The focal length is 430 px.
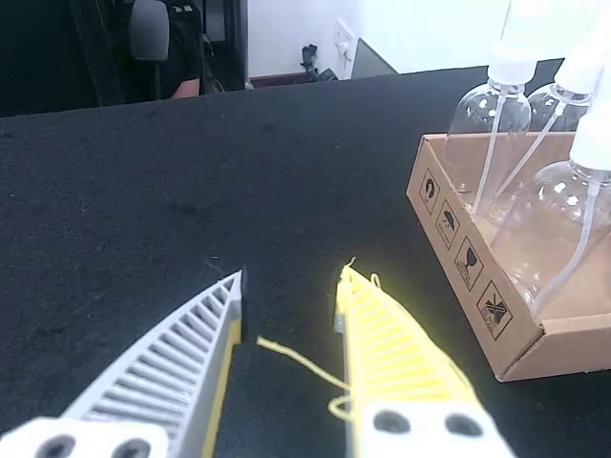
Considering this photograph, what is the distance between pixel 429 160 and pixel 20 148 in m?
0.322

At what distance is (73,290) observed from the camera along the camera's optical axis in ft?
0.851

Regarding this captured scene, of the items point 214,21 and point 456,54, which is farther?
point 214,21

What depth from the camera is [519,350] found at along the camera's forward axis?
7.62 inches

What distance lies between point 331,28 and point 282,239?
4.064 ft

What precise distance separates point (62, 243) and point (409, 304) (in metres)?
0.226

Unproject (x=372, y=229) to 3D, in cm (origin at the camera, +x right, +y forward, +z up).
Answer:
(5.8, 31.4, -0.5)

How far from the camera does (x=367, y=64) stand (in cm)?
117.4

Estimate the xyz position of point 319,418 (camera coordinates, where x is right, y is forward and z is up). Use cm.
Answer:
(1.3, 21.4, -9.6)

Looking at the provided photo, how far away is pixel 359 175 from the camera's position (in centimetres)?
36.2

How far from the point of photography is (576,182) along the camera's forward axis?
17.8 centimetres

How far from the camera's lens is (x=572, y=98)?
22.3 centimetres

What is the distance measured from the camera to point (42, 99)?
23.52 inches

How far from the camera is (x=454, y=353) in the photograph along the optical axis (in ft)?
0.790

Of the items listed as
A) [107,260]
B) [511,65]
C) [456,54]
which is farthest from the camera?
[456,54]

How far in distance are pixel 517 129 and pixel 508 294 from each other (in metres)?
0.093

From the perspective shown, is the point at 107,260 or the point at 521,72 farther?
the point at 107,260
